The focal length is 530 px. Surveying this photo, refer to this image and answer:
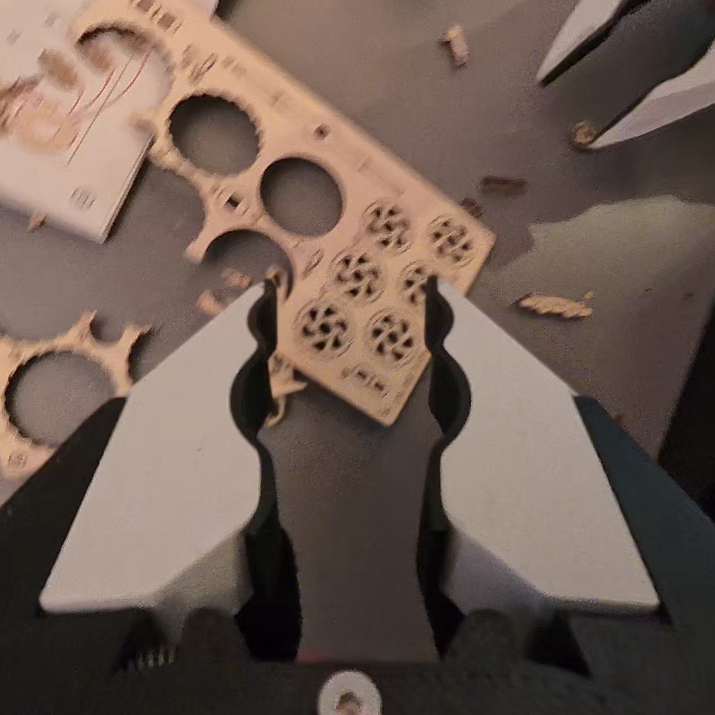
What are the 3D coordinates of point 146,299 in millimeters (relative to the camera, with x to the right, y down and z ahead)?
(-72, -20, 178)

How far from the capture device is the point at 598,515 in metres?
0.073

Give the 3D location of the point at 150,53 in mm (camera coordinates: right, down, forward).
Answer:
(-73, -108, 182)

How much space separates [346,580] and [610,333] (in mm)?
150

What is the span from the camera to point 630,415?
0.227m

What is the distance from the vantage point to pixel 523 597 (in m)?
0.064

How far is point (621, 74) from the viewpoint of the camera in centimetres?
24.8

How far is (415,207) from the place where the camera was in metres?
0.207

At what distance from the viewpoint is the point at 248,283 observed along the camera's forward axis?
0.188 m

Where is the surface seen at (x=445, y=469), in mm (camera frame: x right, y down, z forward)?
(13, 16, 79)

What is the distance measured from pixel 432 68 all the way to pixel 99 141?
0.449 feet

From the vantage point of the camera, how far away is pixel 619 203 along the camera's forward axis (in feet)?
0.782

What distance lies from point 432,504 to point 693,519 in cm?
3.5

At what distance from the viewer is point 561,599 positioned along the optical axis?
6.3cm

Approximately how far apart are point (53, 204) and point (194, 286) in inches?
1.98

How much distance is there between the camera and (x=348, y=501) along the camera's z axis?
19.0 cm
